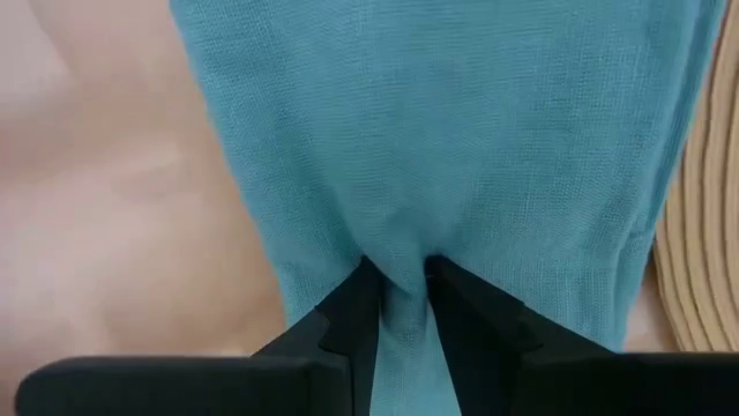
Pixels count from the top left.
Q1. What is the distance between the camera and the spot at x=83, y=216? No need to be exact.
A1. I'd say 0.11 m.

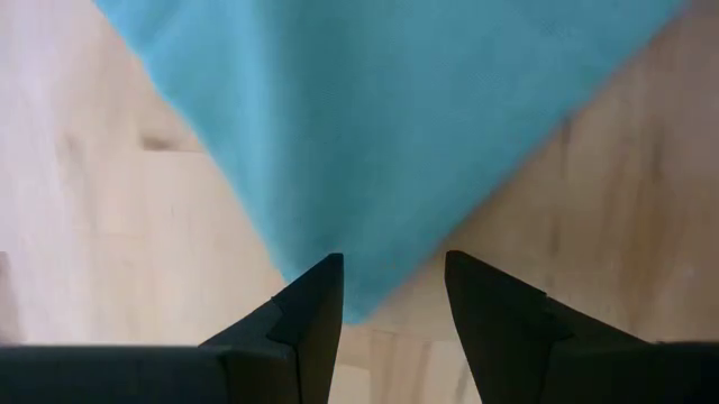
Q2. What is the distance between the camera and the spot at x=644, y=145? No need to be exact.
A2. I'd say 0.10 m.

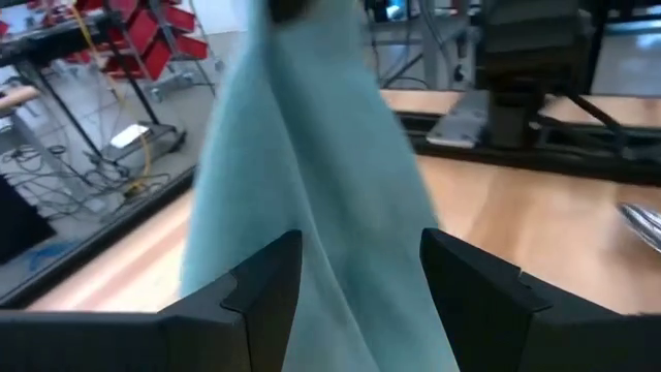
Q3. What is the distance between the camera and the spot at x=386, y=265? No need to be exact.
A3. I'd say 0.14 m.

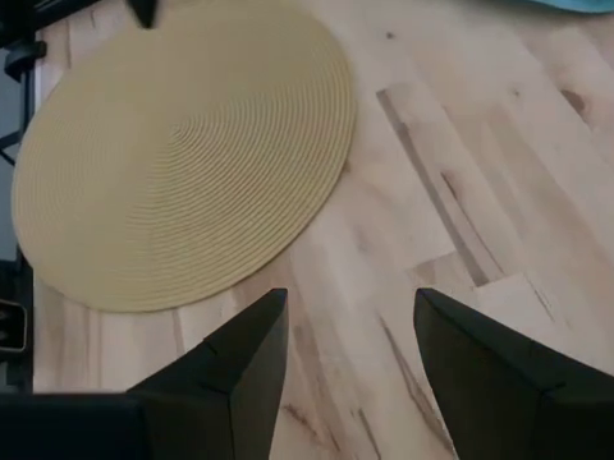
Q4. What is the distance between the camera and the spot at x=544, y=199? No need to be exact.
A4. I'd say 0.30 m.

